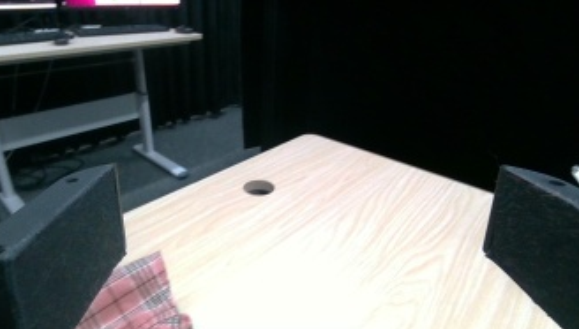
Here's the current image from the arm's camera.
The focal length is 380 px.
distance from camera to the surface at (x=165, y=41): 1.734 metres
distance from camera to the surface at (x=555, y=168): 1.236 metres
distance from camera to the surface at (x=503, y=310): 0.419 metres
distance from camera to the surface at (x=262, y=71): 1.849 metres
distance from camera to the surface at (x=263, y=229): 0.522 metres
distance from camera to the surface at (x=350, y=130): 1.802 metres
